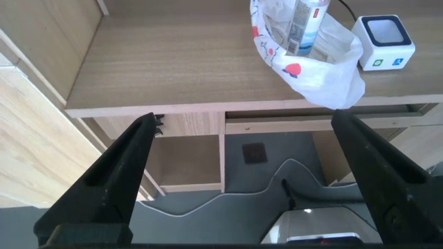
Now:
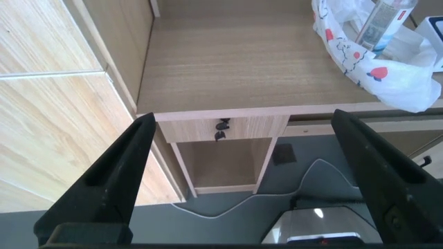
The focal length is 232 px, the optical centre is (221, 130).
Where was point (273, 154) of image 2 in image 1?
[243, 153]
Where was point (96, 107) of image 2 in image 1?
[21, 102]
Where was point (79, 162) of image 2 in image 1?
[24, 158]
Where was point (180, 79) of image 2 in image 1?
[114, 75]
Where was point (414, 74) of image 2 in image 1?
[328, 71]
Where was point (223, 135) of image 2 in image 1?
[160, 132]
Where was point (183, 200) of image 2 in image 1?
[150, 199]
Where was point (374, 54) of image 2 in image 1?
[285, 51]
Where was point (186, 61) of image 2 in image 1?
[125, 58]
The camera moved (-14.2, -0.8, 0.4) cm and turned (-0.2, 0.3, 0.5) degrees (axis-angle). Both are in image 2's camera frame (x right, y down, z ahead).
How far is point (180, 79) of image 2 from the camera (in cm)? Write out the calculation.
Match in image 1: (114, 75)
Lens distortion: small
With the camera's turn undone = (114, 75) rotated by (0.2, -0.3, -0.5) degrees = (112, 75)
Disparity in x = 112 − 180 = -68 px
Pixels from centre = 112 − 221 = -109 px
Depth = (focal length × move right − pixels from centre × move ahead) / disparity = (232 × (-14.2) − (-109) × 0.4) / (-68) = (-3294.4 − (-43.6)) / (-68) = -3250.8 / (-68) = 47.8 cm
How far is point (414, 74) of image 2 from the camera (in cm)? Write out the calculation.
Match in image 1: (328, 71)
Lens distortion: small
With the camera's turn undone = (328, 71) rotated by (0.2, -0.3, -0.5) degrees = (326, 69)
Disparity in x = 326 − 414 = -88 px
Pixels from centre = 326 − 221 = 105 px
Depth = (focal length × move right − pixels from centre × move ahead) / disparity = (232 × (-14.2) − 105 × 0.4) / (-88) = (-3294.4 − 42) / (-88) = -3336.4 / (-88) = 37.9 cm
